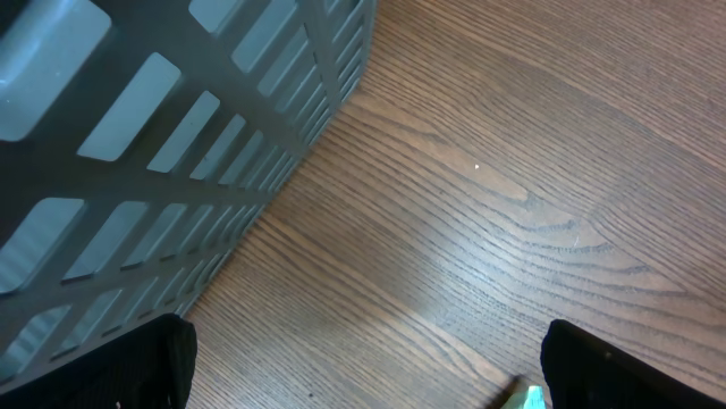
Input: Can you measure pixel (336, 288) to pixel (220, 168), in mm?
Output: A string stretched from pixel (336, 288) to pixel (220, 168) would measure 150 mm.
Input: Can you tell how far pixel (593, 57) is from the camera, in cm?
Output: The z-distance from the camera to pixel (593, 57) is 28.3 cm.
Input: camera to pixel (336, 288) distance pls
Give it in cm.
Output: Looking through the camera, pixel (336, 288) is about 28.3 cm away.
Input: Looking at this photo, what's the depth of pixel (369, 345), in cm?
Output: From where the picture was taken, pixel (369, 345) is about 27.9 cm away.
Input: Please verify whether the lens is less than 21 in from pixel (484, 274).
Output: Yes.
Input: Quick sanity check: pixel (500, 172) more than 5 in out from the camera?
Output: Yes.
